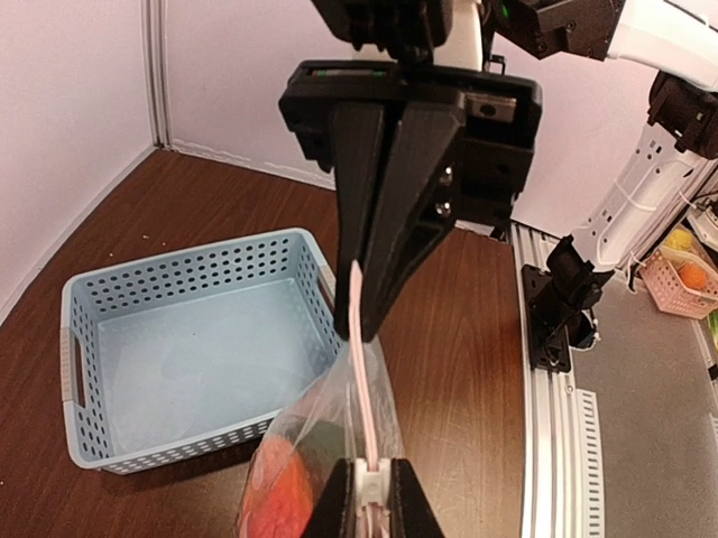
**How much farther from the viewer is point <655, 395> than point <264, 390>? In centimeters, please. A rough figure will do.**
About 10 centimeters.

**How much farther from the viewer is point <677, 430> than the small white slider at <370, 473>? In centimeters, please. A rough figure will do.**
About 37 centimeters.

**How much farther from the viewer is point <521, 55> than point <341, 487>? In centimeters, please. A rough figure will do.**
About 39 centimeters.

